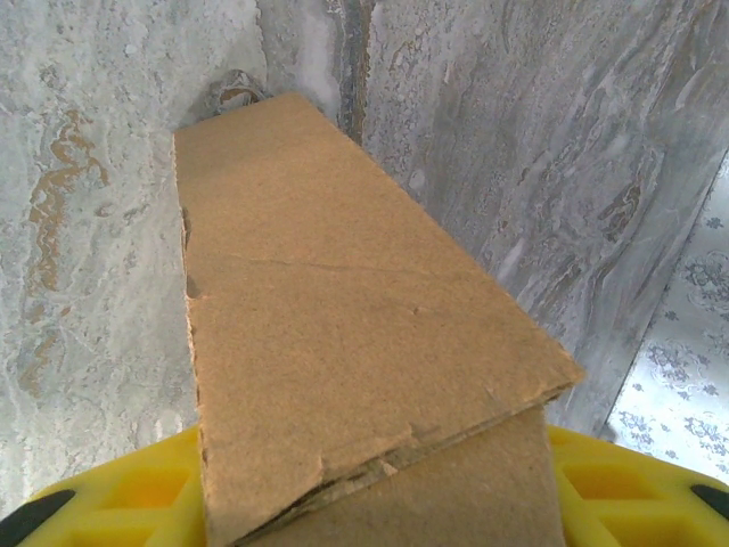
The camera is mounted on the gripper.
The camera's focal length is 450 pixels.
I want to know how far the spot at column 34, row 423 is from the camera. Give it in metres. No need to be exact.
approximately 0.20 metres

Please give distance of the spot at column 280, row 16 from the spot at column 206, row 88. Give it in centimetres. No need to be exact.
approximately 4 centimetres

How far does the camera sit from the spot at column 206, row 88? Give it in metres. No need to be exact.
approximately 0.17 metres

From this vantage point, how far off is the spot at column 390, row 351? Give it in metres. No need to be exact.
approximately 0.07 metres

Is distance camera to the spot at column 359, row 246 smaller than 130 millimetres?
yes

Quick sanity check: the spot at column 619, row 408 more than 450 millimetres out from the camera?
yes

